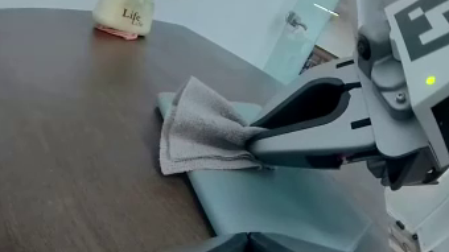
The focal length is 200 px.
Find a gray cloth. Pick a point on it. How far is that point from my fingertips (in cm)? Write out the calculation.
Where the fingertips would meet: pixel (262, 229), depth ≈ 11.0 cm
Gray cloth: pixel (206, 133), depth ≈ 15.3 cm
Forward = object depth − fingertip depth = 15.3 − 11.0 = 4.3 cm
Right of the fingertips ≈ -4.1 cm
Down from the fingertips ≈ -5.7 cm
Total distance = √(forward² + right² + down²) = √(4.3² + (-4.1)² + (-5.7)²) = 8.2 cm
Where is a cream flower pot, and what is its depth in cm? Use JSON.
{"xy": [120, 9], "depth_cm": 31.5}
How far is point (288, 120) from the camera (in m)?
0.185
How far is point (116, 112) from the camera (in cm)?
17.7
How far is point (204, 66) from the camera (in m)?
0.395
